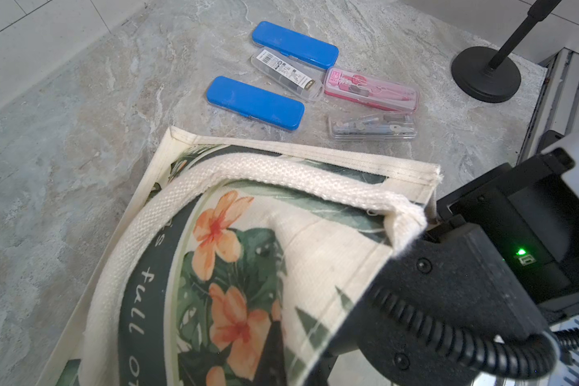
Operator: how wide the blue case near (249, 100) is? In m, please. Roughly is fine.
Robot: 0.05m
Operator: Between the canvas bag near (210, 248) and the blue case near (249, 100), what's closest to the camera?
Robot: The canvas bag
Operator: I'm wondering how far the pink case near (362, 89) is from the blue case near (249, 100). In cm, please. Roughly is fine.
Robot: 19cm
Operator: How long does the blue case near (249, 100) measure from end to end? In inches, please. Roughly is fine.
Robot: 6in
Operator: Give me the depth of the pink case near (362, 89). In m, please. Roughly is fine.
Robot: 0.45m
